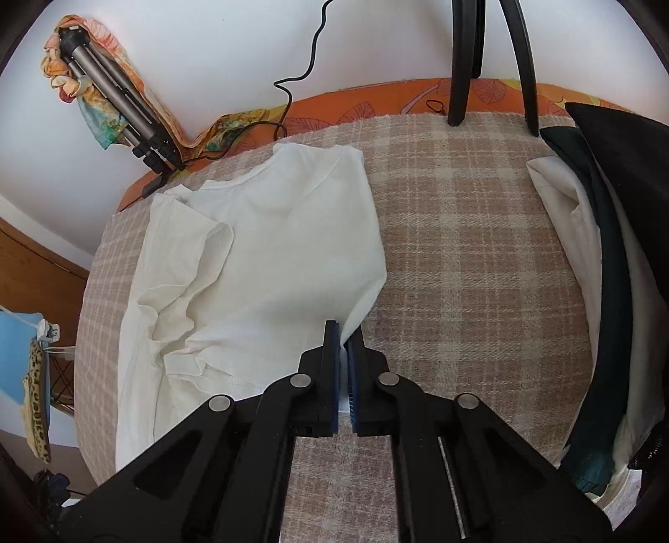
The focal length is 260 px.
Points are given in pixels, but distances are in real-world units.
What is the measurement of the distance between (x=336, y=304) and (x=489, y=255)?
3.54 inches

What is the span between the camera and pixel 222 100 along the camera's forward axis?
0.264 meters

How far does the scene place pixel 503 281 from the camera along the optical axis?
4.67 inches

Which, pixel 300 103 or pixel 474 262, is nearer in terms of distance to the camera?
pixel 474 262

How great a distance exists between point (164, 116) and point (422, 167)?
1.041ft

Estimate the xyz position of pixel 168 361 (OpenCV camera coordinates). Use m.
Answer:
(-0.131, 0.077, 0.159)

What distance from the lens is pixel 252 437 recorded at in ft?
0.175

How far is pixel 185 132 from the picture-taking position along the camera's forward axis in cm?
30.7

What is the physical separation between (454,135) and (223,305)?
21.3 cm

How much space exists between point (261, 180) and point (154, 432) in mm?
239

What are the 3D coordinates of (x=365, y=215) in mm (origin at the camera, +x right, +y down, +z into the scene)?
(18, -29, 154)

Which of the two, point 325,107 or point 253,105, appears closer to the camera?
point 325,107

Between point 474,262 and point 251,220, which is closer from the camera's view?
point 474,262

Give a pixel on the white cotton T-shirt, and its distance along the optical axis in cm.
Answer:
(267, 233), 17.9 cm

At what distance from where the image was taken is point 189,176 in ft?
0.923

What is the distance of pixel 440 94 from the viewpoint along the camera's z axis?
196 millimetres

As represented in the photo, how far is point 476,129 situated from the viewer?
6.34 inches

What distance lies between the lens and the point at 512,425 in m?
0.087
